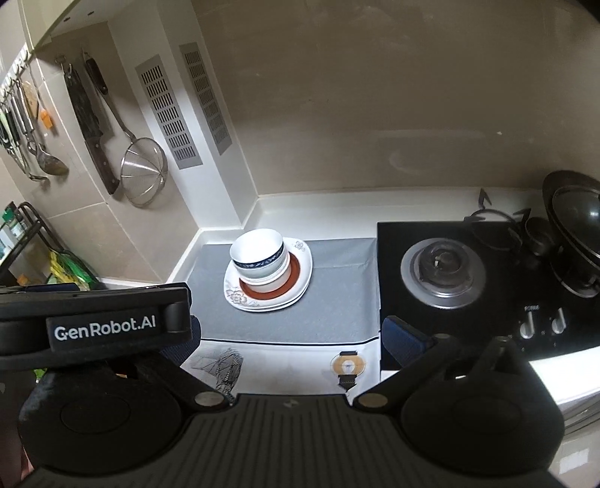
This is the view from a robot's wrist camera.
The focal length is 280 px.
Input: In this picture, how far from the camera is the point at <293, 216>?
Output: around 84.3 cm
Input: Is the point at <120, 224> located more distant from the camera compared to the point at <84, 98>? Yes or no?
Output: yes
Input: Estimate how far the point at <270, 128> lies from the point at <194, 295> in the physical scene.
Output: around 48.5 cm
